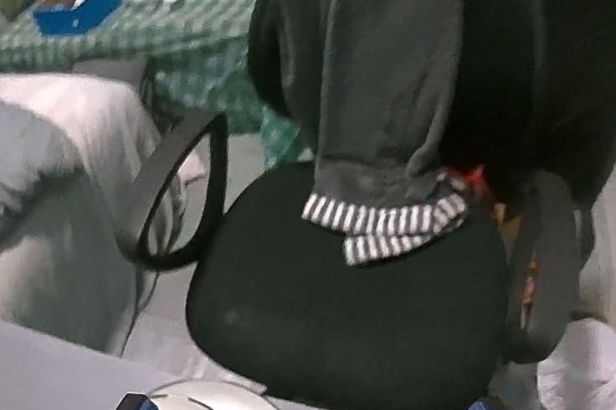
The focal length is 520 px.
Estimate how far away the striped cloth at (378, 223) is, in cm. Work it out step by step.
Actual span ≈ 21.1 cm
Edges: (329, 229), (465, 214)
Span in the image = √((465 - 329)² + (229 - 214)²) = 137 px
Depth = focal length · actual span / span in the image = 520 · 21.1 / 137 = 80.1 cm
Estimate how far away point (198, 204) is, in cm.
143.5
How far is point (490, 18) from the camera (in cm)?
59.5
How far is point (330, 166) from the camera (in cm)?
83.3
